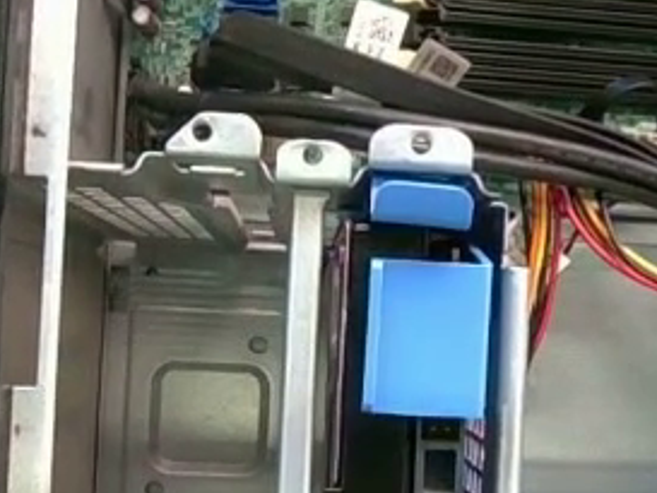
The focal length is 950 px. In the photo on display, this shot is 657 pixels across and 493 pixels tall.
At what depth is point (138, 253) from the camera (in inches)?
12.31

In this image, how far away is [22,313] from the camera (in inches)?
5.77

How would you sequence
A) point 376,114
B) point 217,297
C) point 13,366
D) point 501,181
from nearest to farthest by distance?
point 13,366 → point 376,114 → point 501,181 → point 217,297

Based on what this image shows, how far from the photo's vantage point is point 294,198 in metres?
0.16

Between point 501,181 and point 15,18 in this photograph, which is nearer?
point 15,18

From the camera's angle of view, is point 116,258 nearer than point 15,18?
No

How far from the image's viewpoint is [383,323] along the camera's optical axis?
15.8cm

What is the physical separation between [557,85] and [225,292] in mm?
125

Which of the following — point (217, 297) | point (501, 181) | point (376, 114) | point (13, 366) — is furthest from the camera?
point (217, 297)

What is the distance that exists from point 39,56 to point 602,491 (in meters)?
0.24

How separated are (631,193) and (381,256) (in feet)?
0.35

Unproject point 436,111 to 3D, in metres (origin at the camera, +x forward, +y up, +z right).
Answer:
(0.235, 0.033, 0.027)

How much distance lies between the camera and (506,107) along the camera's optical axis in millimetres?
234

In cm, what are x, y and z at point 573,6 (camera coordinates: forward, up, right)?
(30.2, 7.6, 7.8)

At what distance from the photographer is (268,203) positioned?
200mm

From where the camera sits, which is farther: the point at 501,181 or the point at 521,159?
the point at 501,181

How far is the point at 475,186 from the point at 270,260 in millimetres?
158

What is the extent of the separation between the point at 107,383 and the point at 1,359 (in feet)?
0.55

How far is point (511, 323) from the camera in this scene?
0.545 feet

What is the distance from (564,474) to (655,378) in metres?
0.05

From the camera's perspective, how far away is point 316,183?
0.16 m

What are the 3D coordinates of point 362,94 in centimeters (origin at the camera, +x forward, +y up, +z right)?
(23.5, 3.7, 0.9)

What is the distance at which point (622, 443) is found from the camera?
31.3 centimetres
